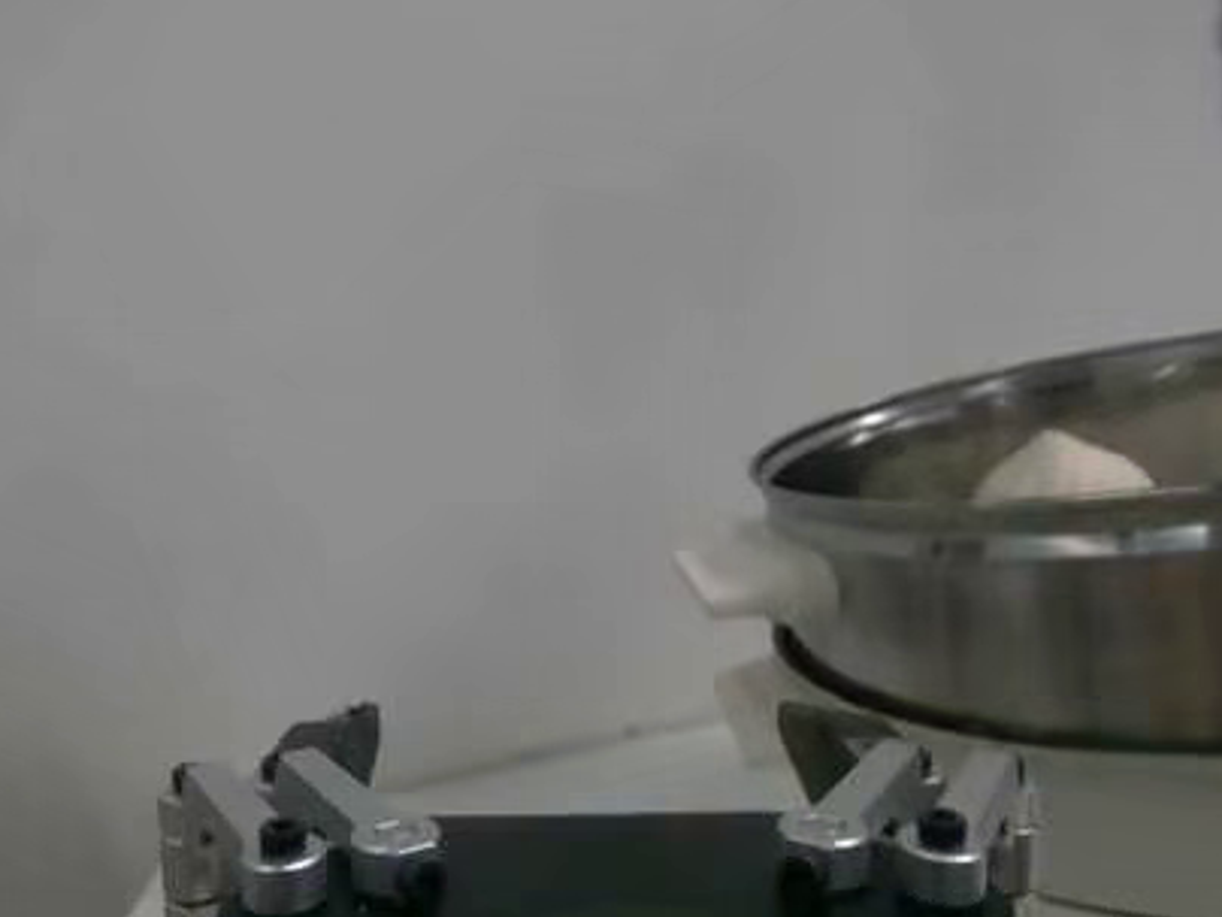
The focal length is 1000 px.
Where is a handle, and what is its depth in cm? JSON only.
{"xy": [757, 576], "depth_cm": 35.0}
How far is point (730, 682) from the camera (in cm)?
40.6
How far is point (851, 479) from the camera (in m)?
0.475
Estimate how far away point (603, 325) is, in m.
0.667
